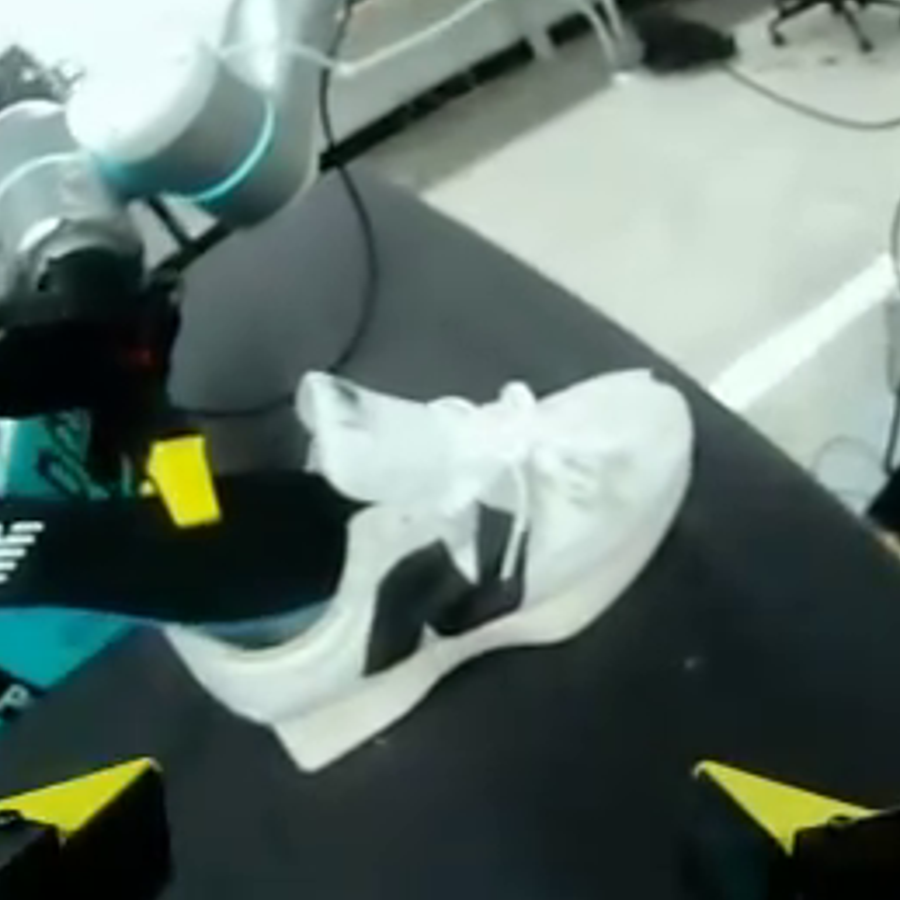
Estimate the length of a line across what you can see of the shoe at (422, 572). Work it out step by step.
True span ≈ 23.2 cm
Opposite edges: (315, 770), (522, 388)
Span in the image = √((522 − 315)² + (770 − 388)²) = 434 px
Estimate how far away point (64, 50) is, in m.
2.310
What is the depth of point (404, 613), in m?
0.340
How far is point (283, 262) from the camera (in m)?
0.833
